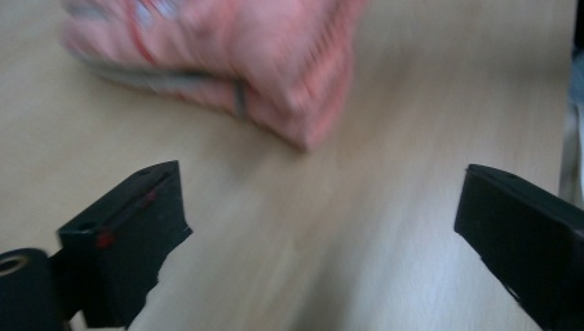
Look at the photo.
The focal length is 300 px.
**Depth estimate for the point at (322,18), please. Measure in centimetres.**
Roughly 14.7 cm.

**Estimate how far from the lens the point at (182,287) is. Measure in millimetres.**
Close to 151 mm.

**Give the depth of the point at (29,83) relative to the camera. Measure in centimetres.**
22.2 cm from the camera.

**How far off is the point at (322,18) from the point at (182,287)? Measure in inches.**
Best guess: 6.0 in.

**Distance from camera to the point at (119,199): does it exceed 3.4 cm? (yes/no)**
Yes

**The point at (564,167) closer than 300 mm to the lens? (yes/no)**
Yes

